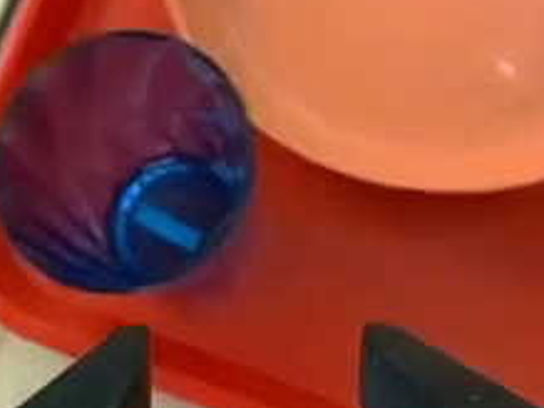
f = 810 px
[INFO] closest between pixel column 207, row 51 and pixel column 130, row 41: pixel column 130, row 41
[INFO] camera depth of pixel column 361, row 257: 36.1 centimetres
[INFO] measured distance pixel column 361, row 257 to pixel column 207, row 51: 11.5 centimetres
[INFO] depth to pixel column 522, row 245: 35.9 centimetres
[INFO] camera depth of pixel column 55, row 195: 30.9 centimetres
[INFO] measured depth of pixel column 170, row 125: 33.9 centimetres
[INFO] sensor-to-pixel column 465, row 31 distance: 38.0 centimetres
